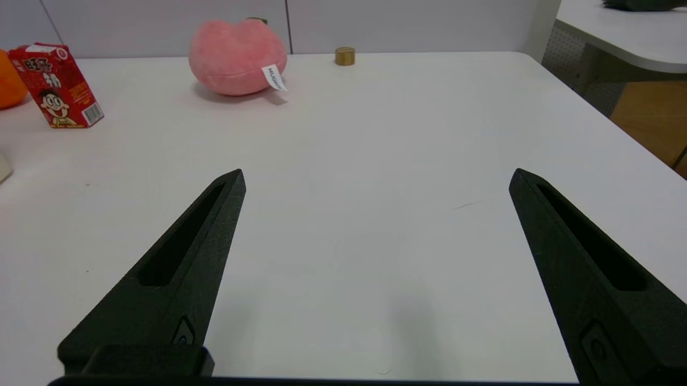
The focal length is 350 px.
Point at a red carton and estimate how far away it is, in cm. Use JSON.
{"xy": [55, 85], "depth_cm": 37.3}
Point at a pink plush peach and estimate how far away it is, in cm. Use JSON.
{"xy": [239, 56], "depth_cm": 40.8}
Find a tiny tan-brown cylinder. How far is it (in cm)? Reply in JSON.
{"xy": [345, 56], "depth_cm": 54.0}
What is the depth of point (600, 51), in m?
0.748
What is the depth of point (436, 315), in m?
0.204
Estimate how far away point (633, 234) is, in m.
0.251
